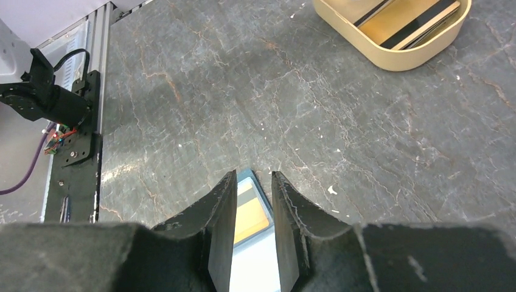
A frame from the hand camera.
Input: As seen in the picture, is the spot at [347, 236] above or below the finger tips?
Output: below
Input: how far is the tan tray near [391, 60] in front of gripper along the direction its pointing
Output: about 16.7 centimetres
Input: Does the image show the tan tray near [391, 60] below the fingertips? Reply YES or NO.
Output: NO
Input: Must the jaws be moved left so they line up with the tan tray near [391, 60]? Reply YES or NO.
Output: NO
